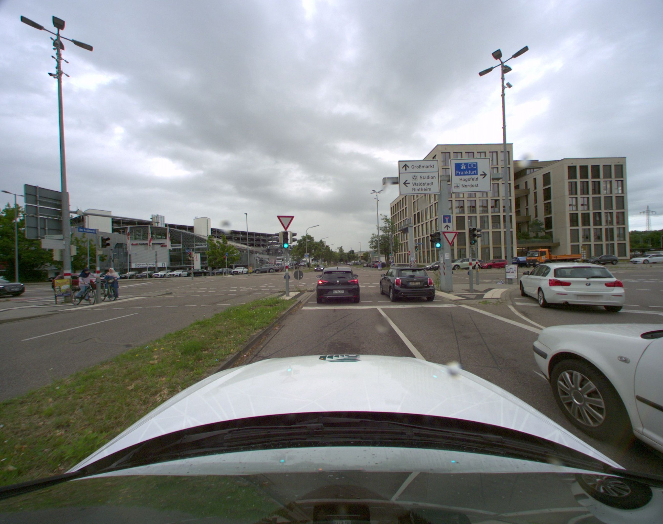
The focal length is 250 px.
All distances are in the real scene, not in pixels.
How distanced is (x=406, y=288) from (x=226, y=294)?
10126 millimetres

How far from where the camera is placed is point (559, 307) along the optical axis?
7694 mm

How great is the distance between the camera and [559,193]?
2245 inches

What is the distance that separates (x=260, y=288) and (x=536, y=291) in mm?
14978

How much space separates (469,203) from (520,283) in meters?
51.0

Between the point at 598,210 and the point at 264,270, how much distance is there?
74.3 meters

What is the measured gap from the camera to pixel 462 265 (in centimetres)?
3169

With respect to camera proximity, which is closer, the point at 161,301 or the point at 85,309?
the point at 85,309

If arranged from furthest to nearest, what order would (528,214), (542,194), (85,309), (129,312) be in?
(528,214) → (542,194) → (85,309) → (129,312)

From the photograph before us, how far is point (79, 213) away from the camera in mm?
15112

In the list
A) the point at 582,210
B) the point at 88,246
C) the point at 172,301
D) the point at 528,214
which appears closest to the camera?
the point at 172,301

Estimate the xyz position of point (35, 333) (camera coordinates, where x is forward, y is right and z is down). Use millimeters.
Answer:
(6264, -7588, 1806)

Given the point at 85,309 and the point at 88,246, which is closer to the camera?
the point at 85,309

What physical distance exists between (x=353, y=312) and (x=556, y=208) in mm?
72605

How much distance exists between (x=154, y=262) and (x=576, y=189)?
9822cm

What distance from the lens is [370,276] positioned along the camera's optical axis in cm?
2618

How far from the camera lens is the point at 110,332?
6059mm

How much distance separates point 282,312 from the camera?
23.9 feet

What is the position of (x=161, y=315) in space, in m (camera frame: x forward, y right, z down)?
(8.02, -5.64, 1.76)

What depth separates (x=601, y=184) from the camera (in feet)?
184

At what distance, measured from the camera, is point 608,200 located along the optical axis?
55.8 meters

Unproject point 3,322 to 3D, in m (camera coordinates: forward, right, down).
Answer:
(7.84, -10.51, 1.93)
